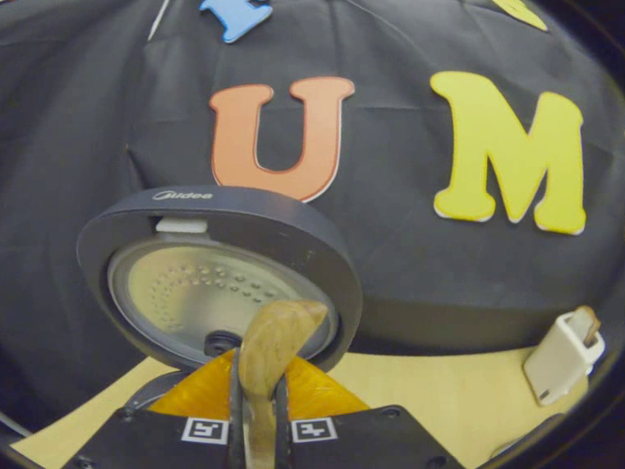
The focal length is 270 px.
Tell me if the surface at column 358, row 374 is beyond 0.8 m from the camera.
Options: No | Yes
No
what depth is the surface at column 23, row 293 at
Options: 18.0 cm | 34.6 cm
34.6 cm
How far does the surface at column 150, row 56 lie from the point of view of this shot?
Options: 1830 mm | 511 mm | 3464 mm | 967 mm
511 mm
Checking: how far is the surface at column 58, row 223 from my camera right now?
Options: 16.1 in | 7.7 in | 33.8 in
16.1 in
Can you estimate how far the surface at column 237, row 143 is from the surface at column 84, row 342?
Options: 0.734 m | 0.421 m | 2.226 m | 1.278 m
0.734 m
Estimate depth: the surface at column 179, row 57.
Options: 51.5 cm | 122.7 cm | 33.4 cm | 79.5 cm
51.5 cm
